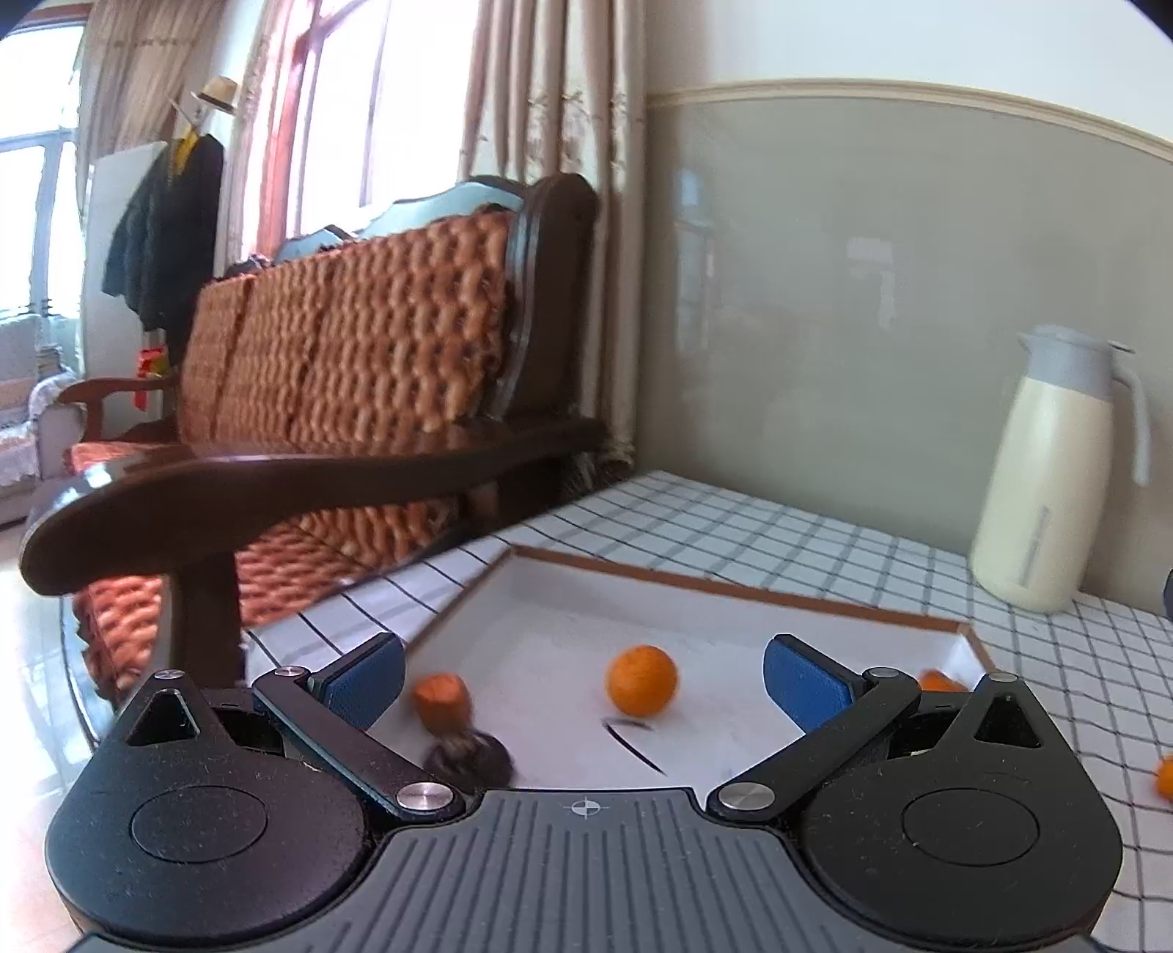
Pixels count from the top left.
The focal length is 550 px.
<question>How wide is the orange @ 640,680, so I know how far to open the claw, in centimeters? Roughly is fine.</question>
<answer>approx. 4 cm</answer>
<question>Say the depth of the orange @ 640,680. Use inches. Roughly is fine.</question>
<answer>approx. 11 in</answer>
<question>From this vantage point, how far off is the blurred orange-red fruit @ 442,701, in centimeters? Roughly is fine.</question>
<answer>approx. 25 cm</answer>
